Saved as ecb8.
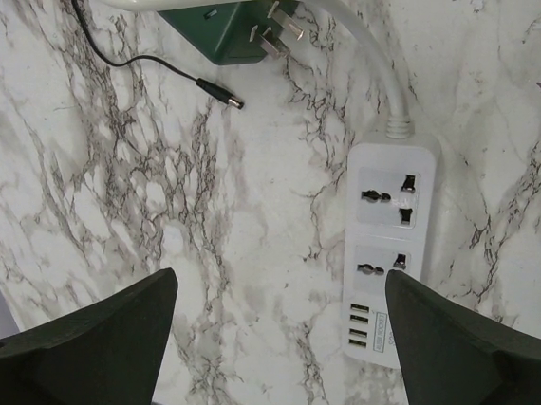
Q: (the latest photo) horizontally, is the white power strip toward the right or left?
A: right
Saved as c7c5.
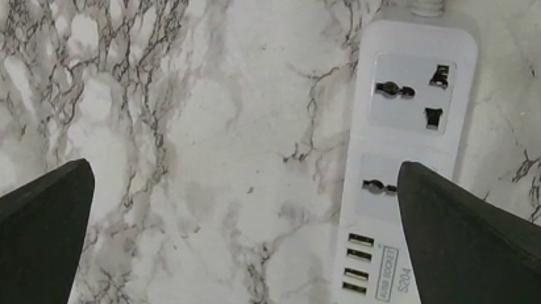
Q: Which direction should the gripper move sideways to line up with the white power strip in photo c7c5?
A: right
